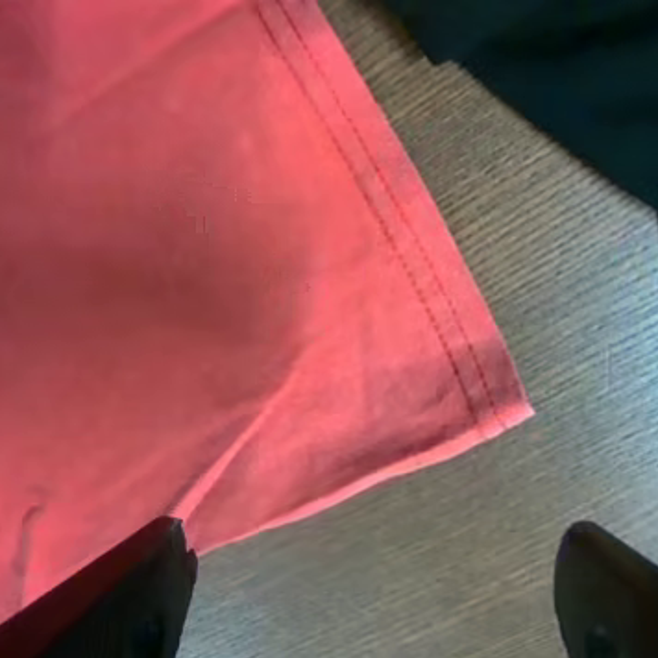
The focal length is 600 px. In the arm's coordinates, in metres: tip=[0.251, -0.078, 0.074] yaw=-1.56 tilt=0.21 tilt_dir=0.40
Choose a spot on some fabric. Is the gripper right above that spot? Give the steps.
Fabric: pixel (137, 313)
Spot straight below the gripper: (396, 387)
Offset right in the picture ≈ -0.077 m
Offset up in the picture ≈ 0.021 m
Picture right, in the arm's axes = (cos(yaw), sin(yaw)) = (cos(-1.56), sin(-1.56)) = (0.011, -1.000)
Picture up, in the arm's axes = (-sin(yaw), cos(yaw)) = (1.000, 0.011)
Move = offset right · picture right + offset up · picture up = -0.077 · (0.011, -1.000) + 0.021 · (1.000, 0.011) = (0.020, 0.077) m
Goal = tip + move = (0.251, -0.078) + (0.020, 0.077) = (0.271, -0.001) m
Distance to move = √(0.020² + 0.077²) = 0.080 m
Lined up (within 0.02 m)? 0.080 ≥ 0.02, so no
